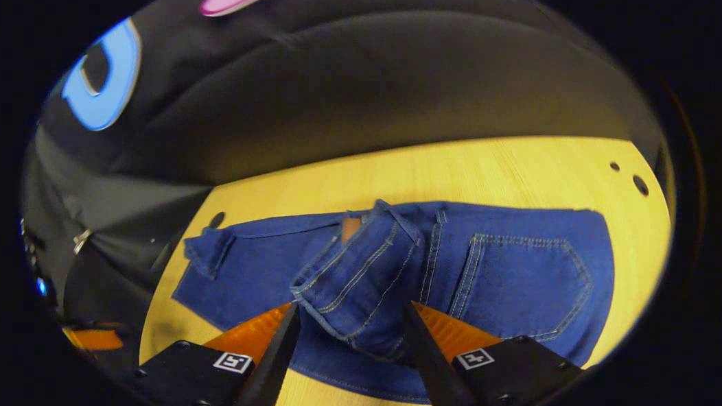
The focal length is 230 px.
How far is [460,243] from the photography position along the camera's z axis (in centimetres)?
18.5

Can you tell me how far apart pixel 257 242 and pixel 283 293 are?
0.111 m

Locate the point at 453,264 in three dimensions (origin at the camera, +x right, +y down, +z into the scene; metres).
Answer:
(0.083, 0.060, 0.175)

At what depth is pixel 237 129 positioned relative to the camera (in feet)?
0.942

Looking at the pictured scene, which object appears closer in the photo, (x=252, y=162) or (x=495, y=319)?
(x=495, y=319)

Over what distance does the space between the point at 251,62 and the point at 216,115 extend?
119 mm

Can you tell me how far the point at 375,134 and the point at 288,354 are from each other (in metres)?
0.316

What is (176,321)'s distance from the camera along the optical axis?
0.789 ft

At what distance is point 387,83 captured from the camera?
219 millimetres

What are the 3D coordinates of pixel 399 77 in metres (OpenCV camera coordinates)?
(0.047, -0.162, 0.209)

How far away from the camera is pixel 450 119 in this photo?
0.883 ft

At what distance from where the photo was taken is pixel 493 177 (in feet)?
0.820

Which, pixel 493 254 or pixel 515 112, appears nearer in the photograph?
pixel 493 254

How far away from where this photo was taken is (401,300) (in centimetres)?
16.7

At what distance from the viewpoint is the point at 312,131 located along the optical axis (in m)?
0.305

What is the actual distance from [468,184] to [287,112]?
0.260 m

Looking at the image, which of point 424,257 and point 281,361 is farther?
point 424,257
